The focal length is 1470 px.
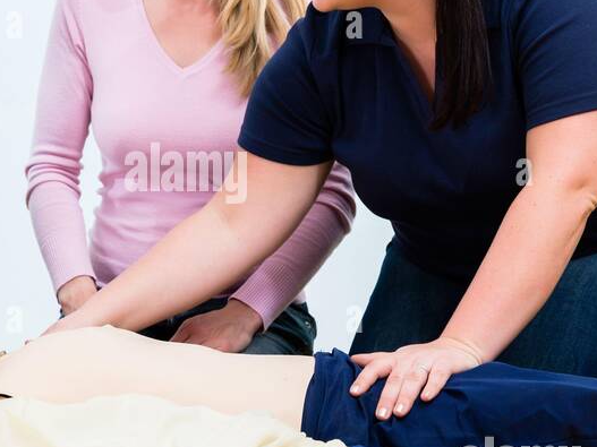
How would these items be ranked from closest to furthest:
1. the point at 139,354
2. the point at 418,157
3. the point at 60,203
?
the point at 139,354 < the point at 418,157 < the point at 60,203

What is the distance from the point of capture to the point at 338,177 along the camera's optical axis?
2.39 meters

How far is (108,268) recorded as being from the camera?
96.1 inches

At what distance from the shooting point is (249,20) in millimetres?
2382

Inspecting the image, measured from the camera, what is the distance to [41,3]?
11.4 feet

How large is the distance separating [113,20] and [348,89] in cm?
59

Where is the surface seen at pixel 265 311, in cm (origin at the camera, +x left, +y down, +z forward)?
(5, 14, 230)

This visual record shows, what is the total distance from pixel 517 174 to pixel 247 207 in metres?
0.39

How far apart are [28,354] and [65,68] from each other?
2.91ft

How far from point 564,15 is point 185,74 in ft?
2.42

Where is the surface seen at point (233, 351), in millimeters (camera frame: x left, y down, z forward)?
(100, 198, 2264)

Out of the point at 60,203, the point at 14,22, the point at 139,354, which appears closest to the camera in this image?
the point at 139,354

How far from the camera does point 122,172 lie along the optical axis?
2461 mm

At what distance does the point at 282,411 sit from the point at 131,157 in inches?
33.0

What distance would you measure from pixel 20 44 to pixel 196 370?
6.23 feet

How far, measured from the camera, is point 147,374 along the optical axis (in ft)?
5.64

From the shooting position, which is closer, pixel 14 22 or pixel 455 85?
pixel 455 85

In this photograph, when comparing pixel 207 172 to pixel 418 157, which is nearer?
pixel 418 157

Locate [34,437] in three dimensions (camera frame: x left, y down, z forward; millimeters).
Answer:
(284, 231, 1564)

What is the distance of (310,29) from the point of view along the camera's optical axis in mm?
2100

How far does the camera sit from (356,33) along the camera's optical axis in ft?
6.82

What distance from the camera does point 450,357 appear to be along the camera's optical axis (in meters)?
1.75
